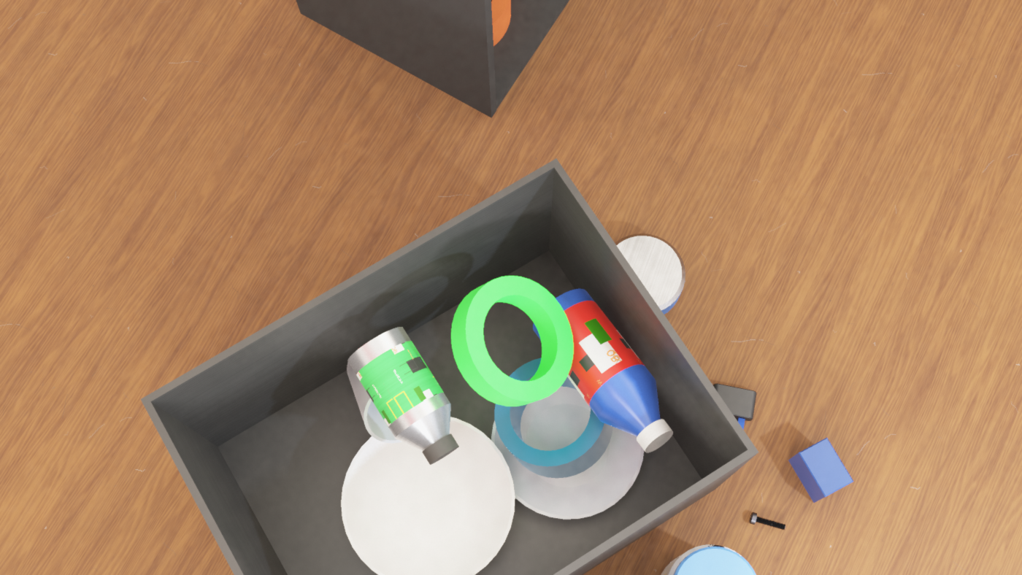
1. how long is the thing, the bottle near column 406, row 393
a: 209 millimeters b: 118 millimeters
b
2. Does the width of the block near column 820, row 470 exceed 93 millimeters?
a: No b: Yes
a
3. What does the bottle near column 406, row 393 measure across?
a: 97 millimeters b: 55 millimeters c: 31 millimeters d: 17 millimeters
b
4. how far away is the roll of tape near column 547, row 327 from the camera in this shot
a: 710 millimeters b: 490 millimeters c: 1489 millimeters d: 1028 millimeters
d
